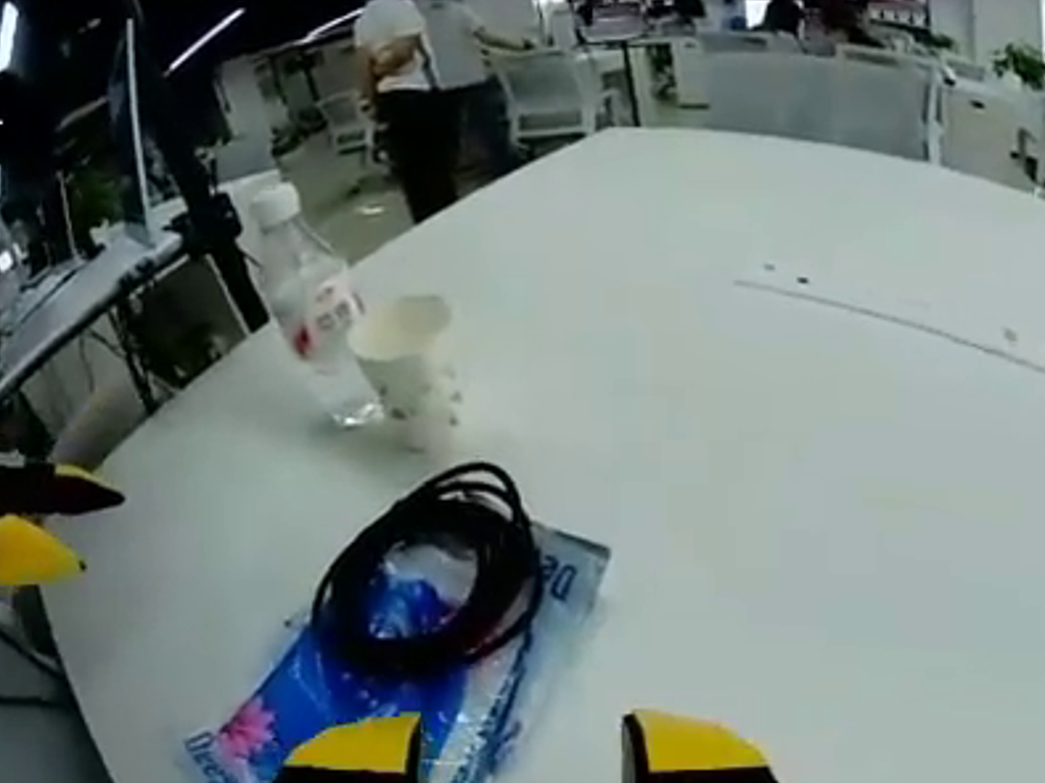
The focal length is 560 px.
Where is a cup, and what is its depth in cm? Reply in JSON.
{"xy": [398, 337], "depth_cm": 32.9}
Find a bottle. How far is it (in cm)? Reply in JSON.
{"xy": [305, 279], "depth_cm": 31.5}
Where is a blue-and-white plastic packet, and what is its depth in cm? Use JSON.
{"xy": [474, 710], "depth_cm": 21.0}
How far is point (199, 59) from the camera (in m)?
3.329
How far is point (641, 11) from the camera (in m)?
2.502
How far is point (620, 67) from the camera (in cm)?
285.4
